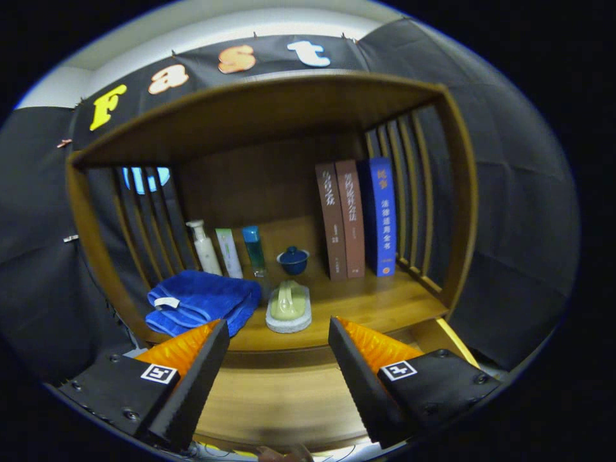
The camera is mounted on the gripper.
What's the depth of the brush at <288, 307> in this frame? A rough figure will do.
29 cm
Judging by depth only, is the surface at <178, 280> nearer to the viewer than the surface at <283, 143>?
yep
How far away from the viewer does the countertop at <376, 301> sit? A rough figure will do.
33 cm
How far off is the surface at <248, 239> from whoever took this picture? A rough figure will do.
46 cm
